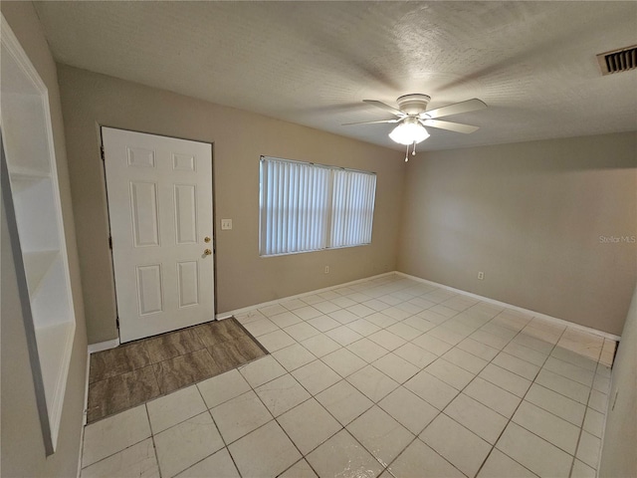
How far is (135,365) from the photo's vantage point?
7.29 feet

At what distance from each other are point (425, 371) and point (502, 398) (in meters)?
0.57

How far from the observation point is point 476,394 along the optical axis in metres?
2.09

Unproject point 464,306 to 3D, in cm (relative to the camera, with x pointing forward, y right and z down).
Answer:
(381, 212, 98)

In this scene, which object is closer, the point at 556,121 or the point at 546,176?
the point at 556,121

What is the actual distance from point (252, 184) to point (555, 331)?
4.08 meters

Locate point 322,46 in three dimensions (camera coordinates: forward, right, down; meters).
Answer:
(1.58, 0.03, -1.16)

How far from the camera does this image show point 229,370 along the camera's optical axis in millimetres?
2230

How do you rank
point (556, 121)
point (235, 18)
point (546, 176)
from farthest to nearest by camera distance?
point (546, 176)
point (556, 121)
point (235, 18)

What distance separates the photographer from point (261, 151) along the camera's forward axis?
10.1 feet

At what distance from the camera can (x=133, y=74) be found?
2.08 meters

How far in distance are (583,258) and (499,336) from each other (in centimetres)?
147

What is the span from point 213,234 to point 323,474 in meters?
2.31

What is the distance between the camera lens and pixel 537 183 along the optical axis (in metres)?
3.46

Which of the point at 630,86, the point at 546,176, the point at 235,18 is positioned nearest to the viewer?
the point at 235,18

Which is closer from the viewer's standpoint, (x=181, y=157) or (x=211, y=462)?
(x=211, y=462)

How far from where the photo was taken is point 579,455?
164 centimetres

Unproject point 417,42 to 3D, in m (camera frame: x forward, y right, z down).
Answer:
(1.50, 0.57, -1.12)

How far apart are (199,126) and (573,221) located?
4477 millimetres

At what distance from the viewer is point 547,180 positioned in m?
3.39

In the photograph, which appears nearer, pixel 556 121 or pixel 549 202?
pixel 556 121

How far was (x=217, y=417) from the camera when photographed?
177cm

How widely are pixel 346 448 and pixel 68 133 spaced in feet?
9.91
